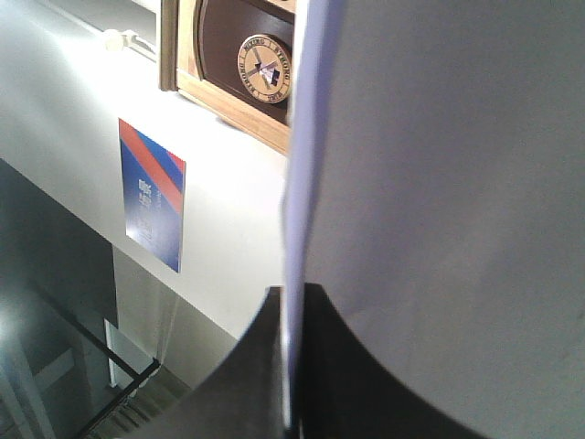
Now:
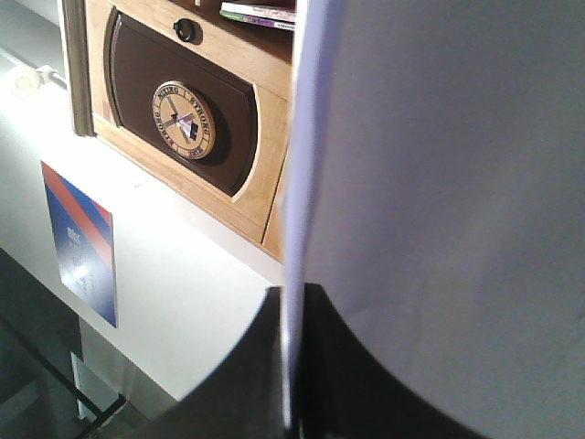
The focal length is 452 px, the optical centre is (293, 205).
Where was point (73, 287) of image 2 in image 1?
[138, 237]
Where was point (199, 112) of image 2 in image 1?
[282, 59]
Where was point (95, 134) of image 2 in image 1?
[177, 89]
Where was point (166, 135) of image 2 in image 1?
[248, 84]
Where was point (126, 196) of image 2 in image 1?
[202, 144]
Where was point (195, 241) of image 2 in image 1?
[266, 181]
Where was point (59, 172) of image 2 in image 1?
[137, 127]
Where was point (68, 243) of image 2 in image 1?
[137, 195]
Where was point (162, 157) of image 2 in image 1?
[241, 105]
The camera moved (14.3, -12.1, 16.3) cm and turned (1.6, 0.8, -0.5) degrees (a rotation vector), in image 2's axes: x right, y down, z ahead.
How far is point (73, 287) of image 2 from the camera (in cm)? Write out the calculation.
Match in image 1: (138, 237)
Lens distortion: small
Corrected for the turn = (138, 237) rotated by (-1.6, -0.8, 0.5) degrees = (130, 249)
Shift in x = 130 - 73 = 57 px
Pixels from centre = 130 - 293 = -163 px
Depth = (focal length · move right - pixels from centre · move ahead) / shift = (452 · 14.3 - (-163) · 16.3) / 57 = (6463.6 - (-2656.9)) / 57 = 9120.5 / 57 = 160.0 cm
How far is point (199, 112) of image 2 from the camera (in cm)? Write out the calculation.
Match in image 1: (282, 59)
Lens distortion: small
Corrected for the turn = (282, 59) rotated by (-1.6, -0.8, 0.5) degrees = (277, 73)
Shift in x = 277 - 199 = 78 px
Pixels from centre = 277 - 293 = -16 px
Depth = (focal length · move right - pixels from centre · move ahead) / shift = (452 · 14.3 - (-16) · 16.3) / 78 = (6463.6 - (-260.8)) / 78 = 6724.4 / 78 = 86.2 cm
